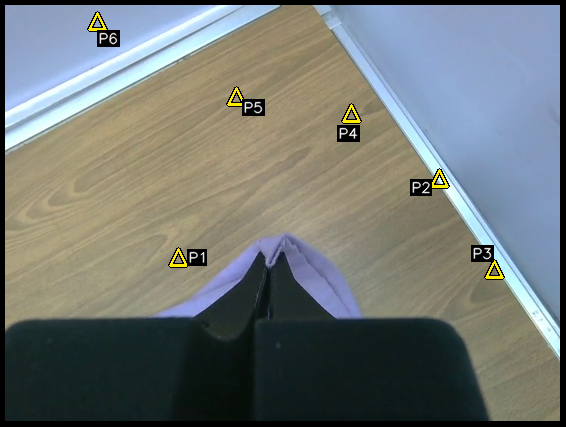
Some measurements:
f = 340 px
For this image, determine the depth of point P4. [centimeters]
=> Point P4 sits about 28.4 centimeters away.
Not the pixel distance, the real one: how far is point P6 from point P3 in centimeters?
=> 37.7 centimeters
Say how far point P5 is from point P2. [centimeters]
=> They're about 18.0 centimeters apart.
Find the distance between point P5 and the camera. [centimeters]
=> It's 29.2 centimeters away.
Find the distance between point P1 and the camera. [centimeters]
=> Roughly 26.7 centimeters.
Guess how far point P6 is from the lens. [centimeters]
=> 28.6 centimeters from the camera.
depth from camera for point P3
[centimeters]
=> Looks like 25.4 centimeters.
